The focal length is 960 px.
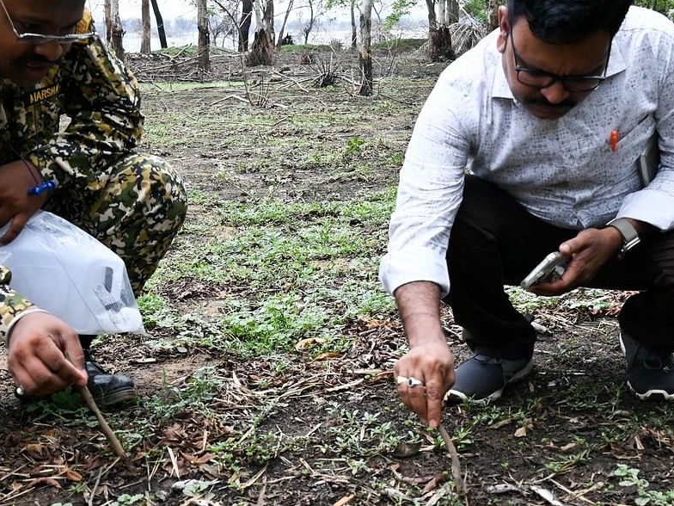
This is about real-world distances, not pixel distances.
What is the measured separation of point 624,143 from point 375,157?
17.0 ft

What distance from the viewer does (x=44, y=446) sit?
251 cm

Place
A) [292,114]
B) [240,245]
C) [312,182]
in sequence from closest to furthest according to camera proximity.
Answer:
[240,245] < [312,182] < [292,114]

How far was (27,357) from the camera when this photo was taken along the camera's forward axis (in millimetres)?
1992

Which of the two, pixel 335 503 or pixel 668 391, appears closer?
pixel 335 503

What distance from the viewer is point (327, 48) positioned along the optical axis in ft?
83.6

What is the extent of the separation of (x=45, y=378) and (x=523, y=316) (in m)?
1.48

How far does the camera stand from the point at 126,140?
2875 millimetres

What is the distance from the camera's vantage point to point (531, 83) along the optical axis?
2.33m

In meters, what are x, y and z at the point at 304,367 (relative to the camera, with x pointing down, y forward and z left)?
(0.37, 3.11, 0.11)

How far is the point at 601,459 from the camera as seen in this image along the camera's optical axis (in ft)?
7.98

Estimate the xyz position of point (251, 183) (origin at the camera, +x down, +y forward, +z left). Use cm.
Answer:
(-49, 671, 60)

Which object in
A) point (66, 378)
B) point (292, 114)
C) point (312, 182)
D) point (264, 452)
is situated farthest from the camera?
point (292, 114)

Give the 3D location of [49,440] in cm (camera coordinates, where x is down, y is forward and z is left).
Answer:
(50, 254, 77)

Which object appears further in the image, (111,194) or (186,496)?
(111,194)

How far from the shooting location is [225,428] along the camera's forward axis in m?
2.64

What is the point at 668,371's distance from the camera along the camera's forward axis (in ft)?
8.86

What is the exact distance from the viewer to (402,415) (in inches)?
106

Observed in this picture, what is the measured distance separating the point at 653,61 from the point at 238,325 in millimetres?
1707

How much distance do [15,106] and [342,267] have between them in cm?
201

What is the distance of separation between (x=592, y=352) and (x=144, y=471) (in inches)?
58.9

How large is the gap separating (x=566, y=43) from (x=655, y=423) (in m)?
1.05

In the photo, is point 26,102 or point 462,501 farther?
point 26,102
